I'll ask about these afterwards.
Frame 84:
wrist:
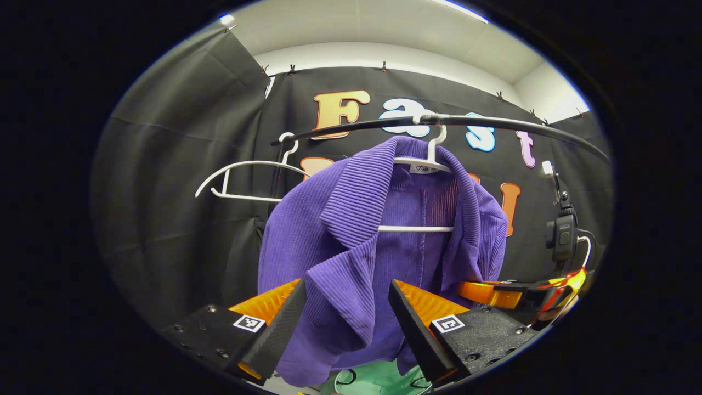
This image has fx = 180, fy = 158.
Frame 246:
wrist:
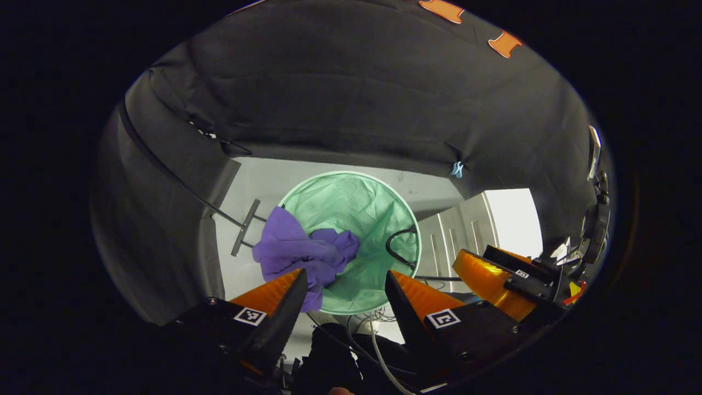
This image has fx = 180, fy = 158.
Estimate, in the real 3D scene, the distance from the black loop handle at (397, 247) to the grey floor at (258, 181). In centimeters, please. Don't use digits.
Seventy-five centimetres.
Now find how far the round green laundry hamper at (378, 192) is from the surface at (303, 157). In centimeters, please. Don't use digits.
Fifty-five centimetres.
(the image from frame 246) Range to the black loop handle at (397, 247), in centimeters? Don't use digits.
Forty-three centimetres.
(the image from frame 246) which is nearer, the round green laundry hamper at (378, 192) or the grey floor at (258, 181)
The round green laundry hamper.
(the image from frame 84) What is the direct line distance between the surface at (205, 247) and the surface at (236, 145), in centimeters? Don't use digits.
Fifty-four centimetres.
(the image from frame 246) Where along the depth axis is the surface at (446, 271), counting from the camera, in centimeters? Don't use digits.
Fifty-four centimetres.
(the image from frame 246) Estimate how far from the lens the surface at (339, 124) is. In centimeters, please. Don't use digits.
Sixty-six centimetres.
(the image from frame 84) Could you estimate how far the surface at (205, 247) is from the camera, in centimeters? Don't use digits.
Forty-nine centimetres.
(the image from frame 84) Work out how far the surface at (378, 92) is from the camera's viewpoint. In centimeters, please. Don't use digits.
Sixty-seven centimetres.
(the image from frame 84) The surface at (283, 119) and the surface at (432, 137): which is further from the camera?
The surface at (283, 119).
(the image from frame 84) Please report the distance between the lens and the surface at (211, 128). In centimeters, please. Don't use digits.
Forty-nine centimetres.
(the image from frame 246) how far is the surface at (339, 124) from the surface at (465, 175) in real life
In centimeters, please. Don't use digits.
Ninety-eight centimetres.
